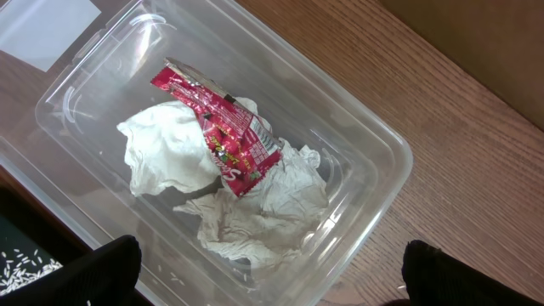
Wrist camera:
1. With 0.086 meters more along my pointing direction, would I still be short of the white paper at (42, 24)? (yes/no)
yes
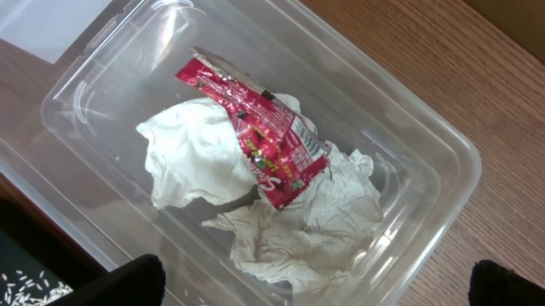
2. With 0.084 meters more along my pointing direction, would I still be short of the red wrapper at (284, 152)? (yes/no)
yes
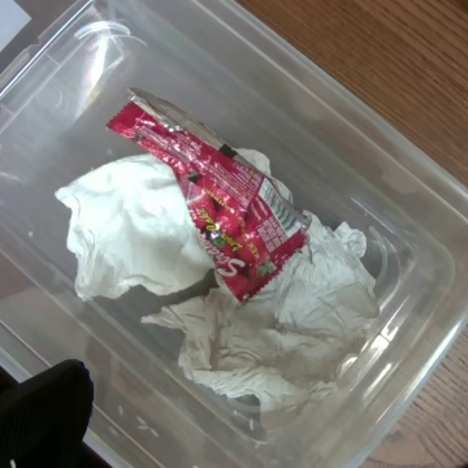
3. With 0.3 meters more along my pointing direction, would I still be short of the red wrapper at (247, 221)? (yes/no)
no
